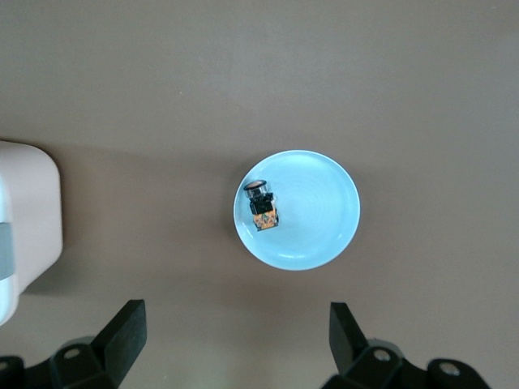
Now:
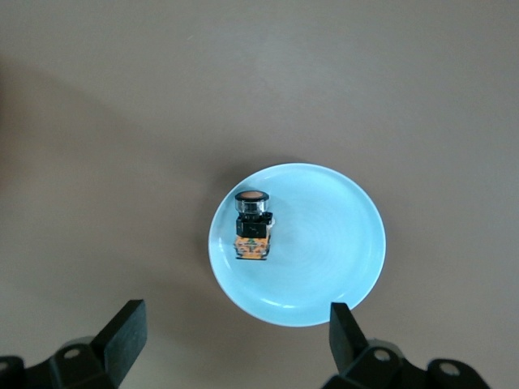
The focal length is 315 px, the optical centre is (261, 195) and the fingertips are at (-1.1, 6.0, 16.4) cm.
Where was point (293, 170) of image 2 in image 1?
[278, 158]
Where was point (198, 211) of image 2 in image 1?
[221, 206]
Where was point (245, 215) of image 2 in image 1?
[254, 199]
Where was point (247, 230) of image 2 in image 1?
[259, 208]
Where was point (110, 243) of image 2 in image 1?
[166, 247]
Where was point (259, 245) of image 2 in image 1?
[270, 216]
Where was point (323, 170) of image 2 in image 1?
[299, 152]
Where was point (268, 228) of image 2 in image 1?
[272, 202]
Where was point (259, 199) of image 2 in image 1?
[260, 185]
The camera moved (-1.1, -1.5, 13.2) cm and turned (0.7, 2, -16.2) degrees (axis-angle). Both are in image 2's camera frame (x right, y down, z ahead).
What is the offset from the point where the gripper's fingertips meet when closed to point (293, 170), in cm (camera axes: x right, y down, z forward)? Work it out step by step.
Match in image 1: (278, 158)
Lens distortion: small
With the camera's turn undone = (278, 158) rotated by (-0.7, -2, 16.2) degrees = (276, 167)
Disparity in x = 276 - 293 = -17 px
Pixels from centre = 276 - 261 = 15 px
Depth = (focal length · move right - pixels from centre · move ahead) / disparity = (315 · (-1.1) - 15 · 13.2) / (-17) = (-346.5 - 198) / (-17) = -544.5 / (-17) = 32.0 cm
Right of the camera = (x - centre x) · depth / focal length = (293 - 261) · 32.0 / 315 = 3.3 cm
Down from the camera = (y - centre y) · depth / focal length = (170 - 195) · 32.0 / 315 = -2.5 cm
Offset = (right, down, depth) - fingertips = (3.3, -2.5, 32.0) - (-1.1, 6.0, 16.4) = (4.4, -8.5, 15.6) cm
Between the fingers? no
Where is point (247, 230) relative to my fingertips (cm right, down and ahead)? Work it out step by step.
Match in image 1: (259, 208)
Lens distortion: small
With the camera's turn undone = (259, 208) rotated by (-0.7, -2, 16.2) degrees = (244, 209)
Disparity in y = 209 - 230 = -21 px
Pixels from centre = 209 - 195 = 14 px
Depth = (focal length · move down - pixels from centre · move ahead) / disparity = (315 · (-1.5) - 14 · 13.2) / (-21) = (-472.5 - 184.8) / (-21) = -657.3 / (-21) = 31.3 cm
Right of the camera = (x - centre x) · depth / focal length = (247 - 261) · 31.3 / 315 = -1.4 cm
Down from the camera = (y - centre y) · depth / focal length = (230 - 195) · 31.3 / 315 = 3.5 cm
Offset = (right, down, depth) - fingertips = (-1.4, 3.5, 31.3) - (-1.1, 6.0, 16.4) = (-0.3, -2.5, 14.9) cm
Between the fingers? no
